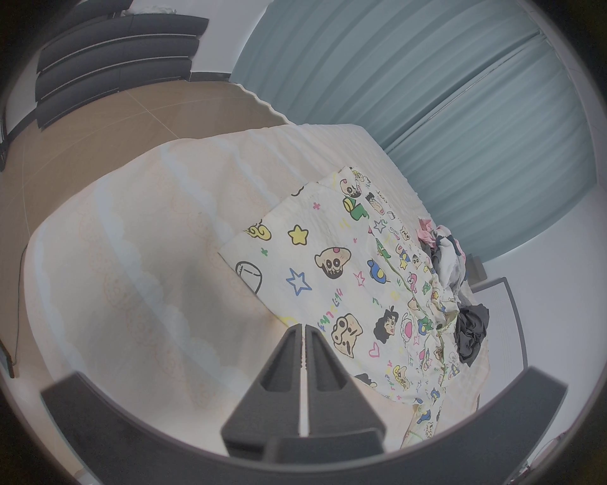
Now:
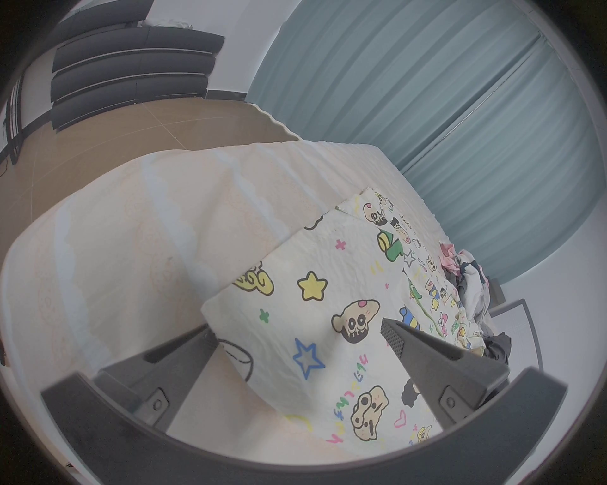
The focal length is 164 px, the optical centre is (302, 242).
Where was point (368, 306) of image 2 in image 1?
[341, 252]
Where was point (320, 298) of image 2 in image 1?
[304, 243]
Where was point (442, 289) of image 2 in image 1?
[414, 256]
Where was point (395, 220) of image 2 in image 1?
[370, 194]
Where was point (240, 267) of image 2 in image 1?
[247, 223]
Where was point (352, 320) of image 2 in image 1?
[329, 261]
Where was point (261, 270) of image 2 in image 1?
[261, 225]
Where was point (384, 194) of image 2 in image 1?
[363, 172]
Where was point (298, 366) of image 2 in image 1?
[292, 286]
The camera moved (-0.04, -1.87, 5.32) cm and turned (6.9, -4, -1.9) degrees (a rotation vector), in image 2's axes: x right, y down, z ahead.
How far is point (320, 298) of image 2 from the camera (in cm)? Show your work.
In image 1: (304, 243)
Lens distortion: small
Without the rotation = (304, 243) rotated by (-6.9, 4, 1.9) degrees = (315, 263)
Parallax in y = 263 - 298 = -35 px
Pixels from centre = 263 - 242 = 21 px
Depth = (focal length × move down - pixels from centre × move ahead) / parallax = (164 × (-1.87) - 21 × 5.32) / (-35) = (-306.68 - 111.72) / (-35) = -418.4 / (-35) = 12.0 cm
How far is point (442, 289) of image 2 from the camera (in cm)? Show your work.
In image 1: (414, 256)
Lens distortion: too large to triangulate
Estimated depth ≈ 29.4 cm
